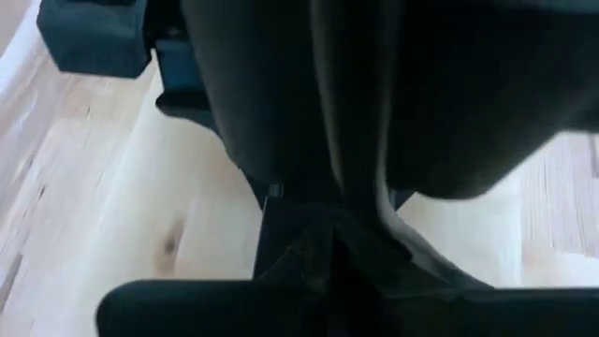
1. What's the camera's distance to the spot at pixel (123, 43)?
7.8 cm
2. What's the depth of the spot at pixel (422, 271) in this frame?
6.5 cm
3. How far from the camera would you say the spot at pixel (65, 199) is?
13.6 cm
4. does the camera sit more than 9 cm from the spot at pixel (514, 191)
yep
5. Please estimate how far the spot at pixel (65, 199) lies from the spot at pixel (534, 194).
22.4 cm
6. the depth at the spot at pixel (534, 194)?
15.1 cm
